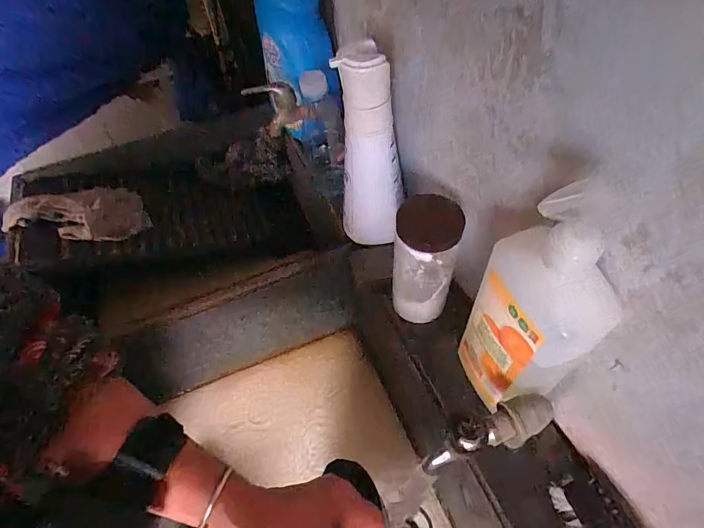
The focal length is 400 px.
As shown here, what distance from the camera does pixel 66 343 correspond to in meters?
0.283

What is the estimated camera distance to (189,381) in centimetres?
60.5

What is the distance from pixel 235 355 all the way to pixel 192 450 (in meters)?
0.299

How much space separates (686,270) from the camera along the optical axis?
0.737ft

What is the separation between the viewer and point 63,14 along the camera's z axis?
1.710 feet

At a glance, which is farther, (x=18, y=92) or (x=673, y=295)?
(x=18, y=92)

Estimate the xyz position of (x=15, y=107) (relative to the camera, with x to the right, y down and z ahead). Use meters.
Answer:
(-0.525, -0.244, 0.630)

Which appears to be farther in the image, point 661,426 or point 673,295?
point 661,426

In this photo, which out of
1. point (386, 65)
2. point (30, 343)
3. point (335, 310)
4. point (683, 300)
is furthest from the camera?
point (335, 310)

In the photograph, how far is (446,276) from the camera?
0.401 m

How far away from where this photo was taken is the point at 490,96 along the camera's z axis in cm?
33.2

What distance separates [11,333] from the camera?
261 millimetres

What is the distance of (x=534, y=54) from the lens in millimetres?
270

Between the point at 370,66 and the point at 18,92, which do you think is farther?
the point at 18,92

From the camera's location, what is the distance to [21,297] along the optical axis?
274 mm

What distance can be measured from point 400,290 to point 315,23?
420mm

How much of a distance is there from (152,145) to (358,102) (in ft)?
1.635

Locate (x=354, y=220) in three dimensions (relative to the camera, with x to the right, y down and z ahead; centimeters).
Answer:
(0.3, -5.5, 51.5)

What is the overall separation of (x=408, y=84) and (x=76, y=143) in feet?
1.992

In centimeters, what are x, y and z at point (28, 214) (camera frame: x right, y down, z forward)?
(-47.1, -7.3, 58.8)

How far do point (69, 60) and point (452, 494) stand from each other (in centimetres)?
83.0

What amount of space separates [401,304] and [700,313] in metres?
0.265

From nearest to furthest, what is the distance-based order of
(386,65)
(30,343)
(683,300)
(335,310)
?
(683,300), (30,343), (386,65), (335,310)
